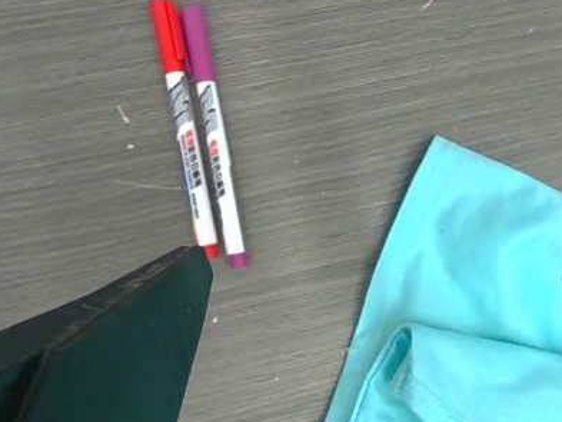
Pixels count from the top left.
| point x=346, y=50/point x=139, y=379 farther from lens | Point x=346, y=50. |
| point x=40, y=412 to point x=139, y=379 dist | 3 centimeters. |
| point x=353, y=259 camera range | 34 centimeters. |
